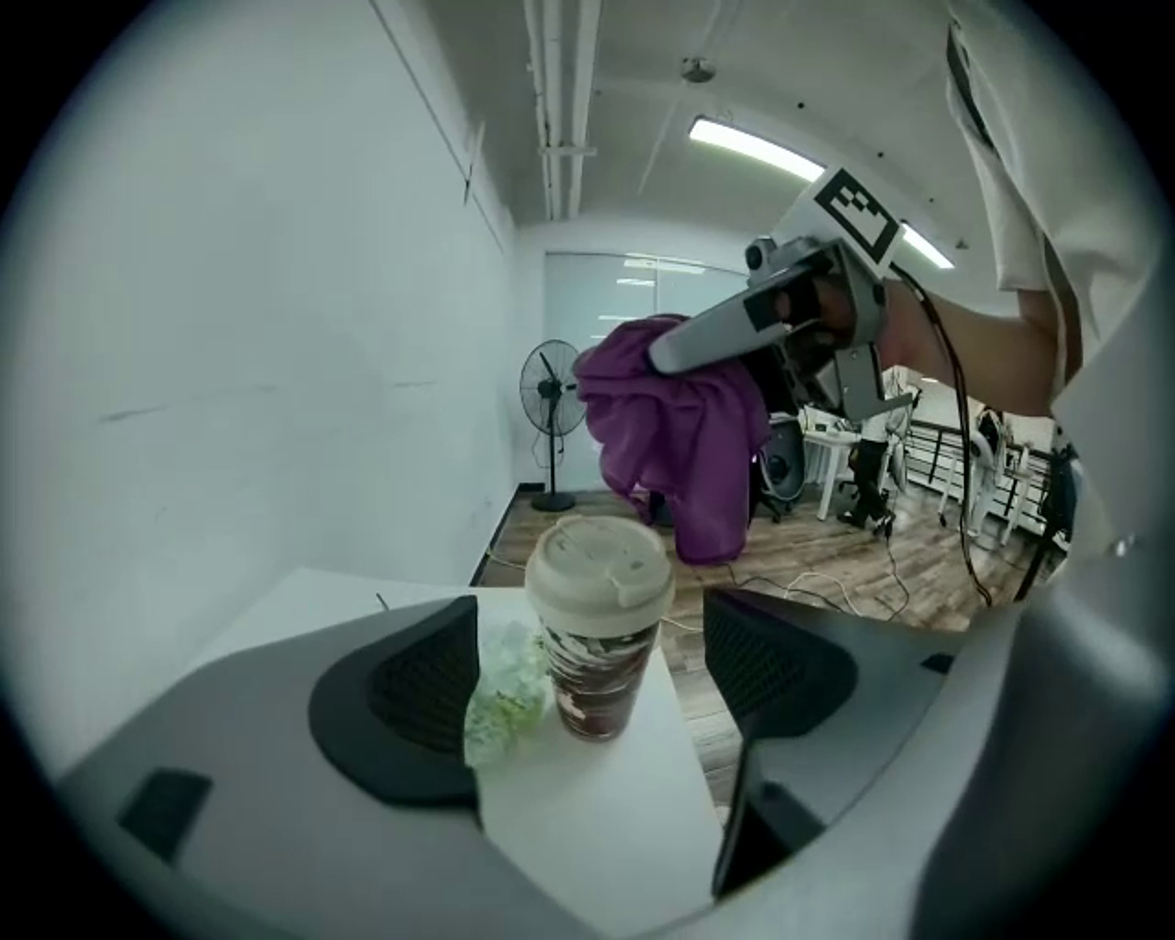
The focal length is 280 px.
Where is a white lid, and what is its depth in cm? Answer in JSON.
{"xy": [601, 573], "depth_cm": 13.6}
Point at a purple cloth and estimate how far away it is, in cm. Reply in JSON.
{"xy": [716, 410], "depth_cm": 14.8}
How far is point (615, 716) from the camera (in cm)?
17.3
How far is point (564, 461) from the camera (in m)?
2.689
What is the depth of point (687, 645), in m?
1.060
